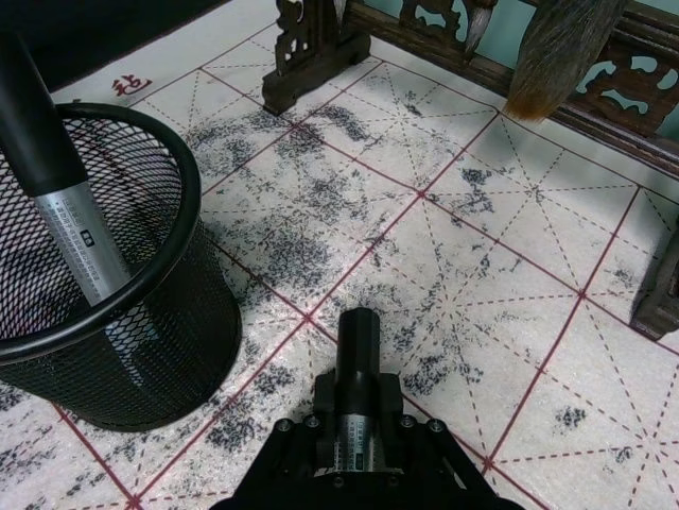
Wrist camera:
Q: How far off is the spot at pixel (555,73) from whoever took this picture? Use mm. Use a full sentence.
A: The depth of the spot at pixel (555,73) is 173 millimetres.
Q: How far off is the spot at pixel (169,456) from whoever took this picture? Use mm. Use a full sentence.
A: The depth of the spot at pixel (169,456) is 169 millimetres.
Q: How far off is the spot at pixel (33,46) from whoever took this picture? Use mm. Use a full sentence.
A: The depth of the spot at pixel (33,46) is 318 millimetres.
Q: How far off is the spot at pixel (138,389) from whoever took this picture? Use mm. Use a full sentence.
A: The depth of the spot at pixel (138,389) is 140 millimetres.
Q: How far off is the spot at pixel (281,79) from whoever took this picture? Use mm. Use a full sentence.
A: The depth of the spot at pixel (281,79) is 269 millimetres.
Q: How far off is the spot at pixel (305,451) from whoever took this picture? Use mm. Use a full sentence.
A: The depth of the spot at pixel (305,451) is 134 millimetres.
